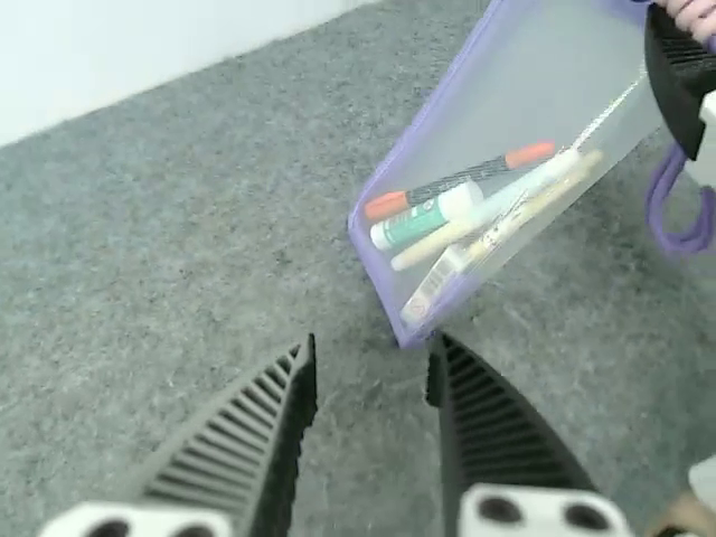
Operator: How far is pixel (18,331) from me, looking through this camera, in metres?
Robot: 0.35 m
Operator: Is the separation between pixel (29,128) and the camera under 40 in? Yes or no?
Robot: yes
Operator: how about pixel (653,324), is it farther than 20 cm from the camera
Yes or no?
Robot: yes
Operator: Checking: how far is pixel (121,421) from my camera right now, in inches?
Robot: 12 in
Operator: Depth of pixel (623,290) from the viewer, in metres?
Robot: 0.35 m
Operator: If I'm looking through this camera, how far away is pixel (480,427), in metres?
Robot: 0.10 m
